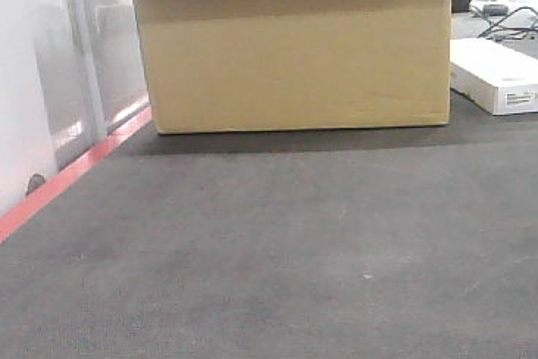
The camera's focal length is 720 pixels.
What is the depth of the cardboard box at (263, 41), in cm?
106.5
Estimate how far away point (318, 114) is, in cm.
110.9
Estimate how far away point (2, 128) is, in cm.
89.5
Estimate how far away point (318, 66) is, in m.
1.082
